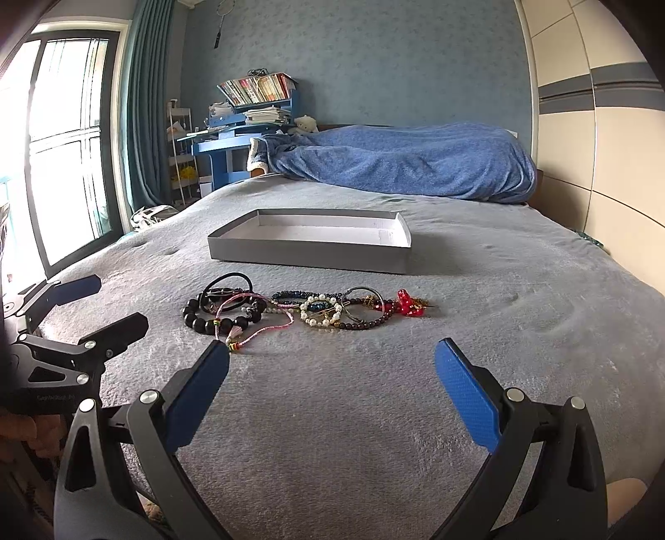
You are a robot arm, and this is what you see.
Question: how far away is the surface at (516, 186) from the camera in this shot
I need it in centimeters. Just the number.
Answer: 81

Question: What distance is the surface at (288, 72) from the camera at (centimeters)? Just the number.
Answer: 157

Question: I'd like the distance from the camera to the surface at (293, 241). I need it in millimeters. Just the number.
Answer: 324

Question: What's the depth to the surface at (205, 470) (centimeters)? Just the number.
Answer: 10

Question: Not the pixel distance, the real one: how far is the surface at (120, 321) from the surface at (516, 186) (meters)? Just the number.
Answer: 1.20

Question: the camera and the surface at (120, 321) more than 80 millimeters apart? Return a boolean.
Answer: True

